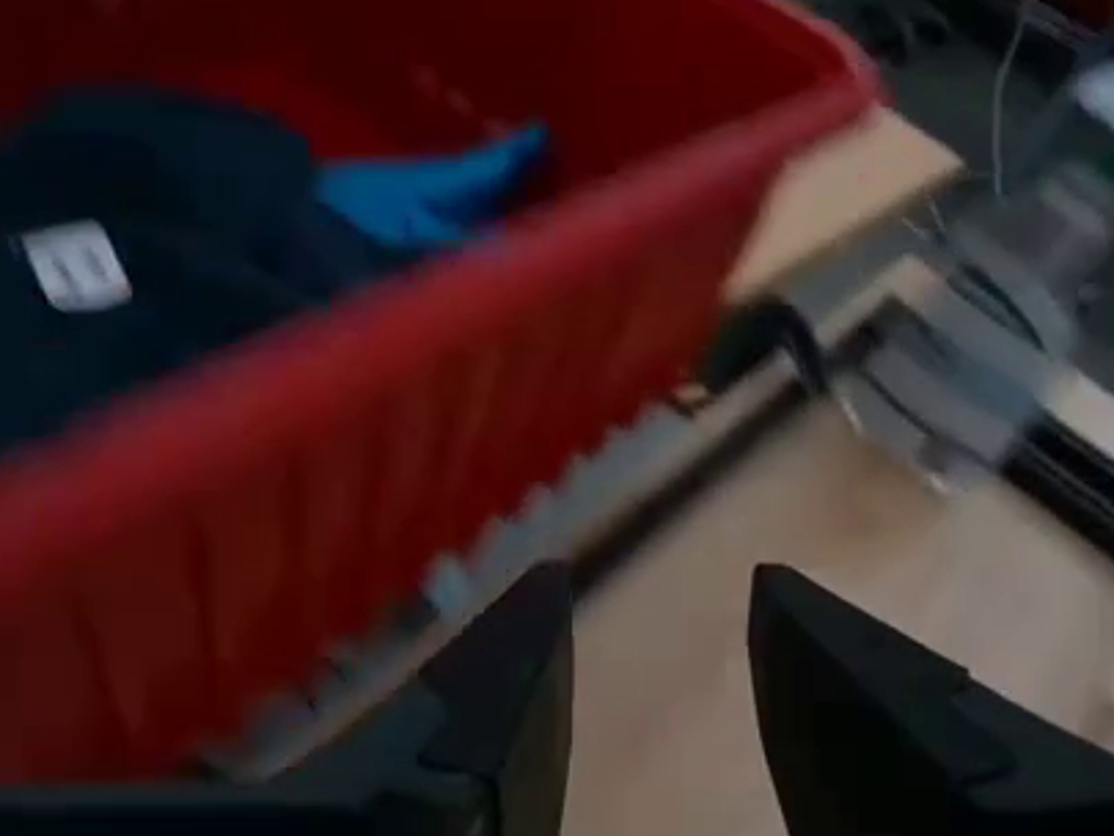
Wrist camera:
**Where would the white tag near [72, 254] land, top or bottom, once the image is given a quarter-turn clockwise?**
top

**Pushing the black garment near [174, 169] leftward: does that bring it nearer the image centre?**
no

